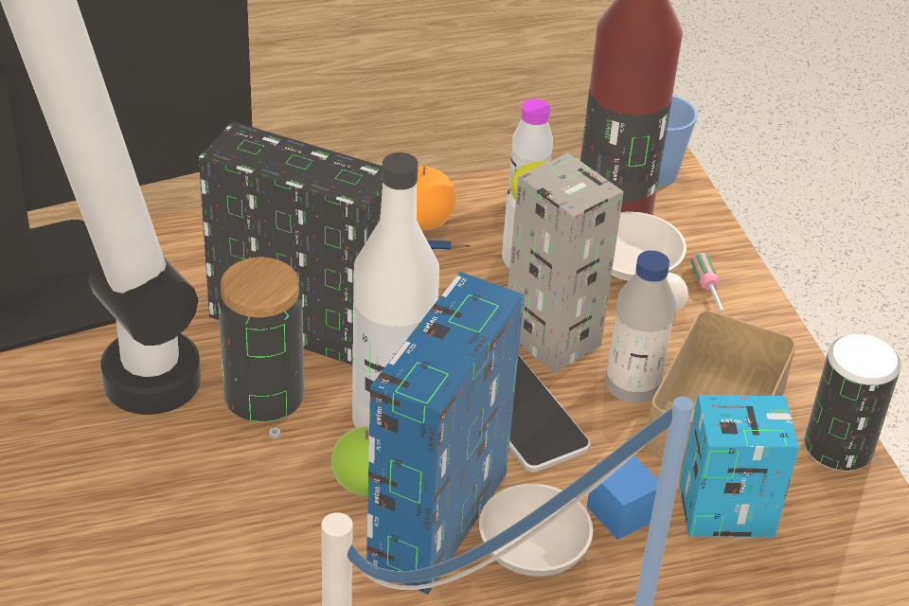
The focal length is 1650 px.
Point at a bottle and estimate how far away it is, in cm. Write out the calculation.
Location: (641, 330)
Endpoints: (614, 321), (670, 331)
Size in the image = √((670 - 614)² + (331 - 321)²) = 57 px
True size ≈ 5.3 cm
Depth = focal length · true size / size in the image = 1650 · 5.3 / 57 = 153.4 cm
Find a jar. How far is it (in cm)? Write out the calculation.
Location: (261, 339)
Endpoints: (259, 257), (262, 421)
Size in the image = √((262 - 259)² + (421 - 257)²) = 164 px
True size ≈ 15.9 cm
Depth = focal length · true size / size in the image = 1650 · 15.9 / 164 = 160.0 cm
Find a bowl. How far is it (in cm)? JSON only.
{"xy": [545, 544], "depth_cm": 146.9}
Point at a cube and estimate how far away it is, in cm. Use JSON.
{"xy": [625, 499], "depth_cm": 145.8}
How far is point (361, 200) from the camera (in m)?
1.505
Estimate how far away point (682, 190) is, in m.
1.876
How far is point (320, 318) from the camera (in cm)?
161.1
